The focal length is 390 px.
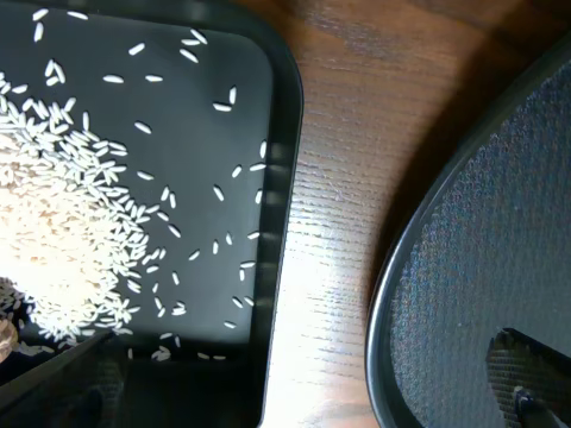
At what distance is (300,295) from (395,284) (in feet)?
0.160

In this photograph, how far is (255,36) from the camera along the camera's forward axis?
0.136m

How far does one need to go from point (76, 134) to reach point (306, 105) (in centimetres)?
9.0

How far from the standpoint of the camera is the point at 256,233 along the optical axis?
174 mm

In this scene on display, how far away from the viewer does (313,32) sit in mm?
139

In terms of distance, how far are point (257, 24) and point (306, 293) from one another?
12.3 cm

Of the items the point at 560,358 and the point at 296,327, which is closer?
the point at 560,358

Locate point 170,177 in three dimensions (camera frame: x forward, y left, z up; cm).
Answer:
(16.2, 4.7, 1.5)

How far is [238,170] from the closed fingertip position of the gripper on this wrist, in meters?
0.087

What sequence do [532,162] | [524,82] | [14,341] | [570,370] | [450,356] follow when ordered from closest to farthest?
[570,370] → [524,82] → [532,162] → [14,341] → [450,356]

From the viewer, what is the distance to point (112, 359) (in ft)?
0.305

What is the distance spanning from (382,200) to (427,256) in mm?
37

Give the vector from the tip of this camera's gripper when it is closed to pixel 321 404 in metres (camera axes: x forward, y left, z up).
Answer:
(0.138, -0.018, -0.082)

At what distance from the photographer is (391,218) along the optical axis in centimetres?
17.4

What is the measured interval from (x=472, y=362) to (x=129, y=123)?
213mm

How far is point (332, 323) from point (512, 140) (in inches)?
4.82

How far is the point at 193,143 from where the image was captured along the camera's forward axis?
0.509 feet

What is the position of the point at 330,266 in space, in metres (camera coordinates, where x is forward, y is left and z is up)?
(0.186, -0.022, -0.026)

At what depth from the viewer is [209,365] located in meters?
0.209

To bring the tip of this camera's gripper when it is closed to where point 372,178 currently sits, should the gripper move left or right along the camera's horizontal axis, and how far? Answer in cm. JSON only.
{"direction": "right", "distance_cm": 3.3}

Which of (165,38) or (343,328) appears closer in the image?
(165,38)

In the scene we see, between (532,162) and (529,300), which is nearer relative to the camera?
(532,162)

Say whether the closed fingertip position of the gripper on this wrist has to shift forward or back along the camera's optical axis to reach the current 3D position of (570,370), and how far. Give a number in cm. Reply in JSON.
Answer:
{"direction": "back", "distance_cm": 2.5}

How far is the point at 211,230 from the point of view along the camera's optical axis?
174 millimetres

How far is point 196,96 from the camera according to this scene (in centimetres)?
14.7

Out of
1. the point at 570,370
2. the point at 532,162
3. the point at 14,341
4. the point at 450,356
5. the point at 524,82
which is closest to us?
the point at 570,370

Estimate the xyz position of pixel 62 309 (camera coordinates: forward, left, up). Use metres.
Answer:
(0.192, 0.108, -0.046)
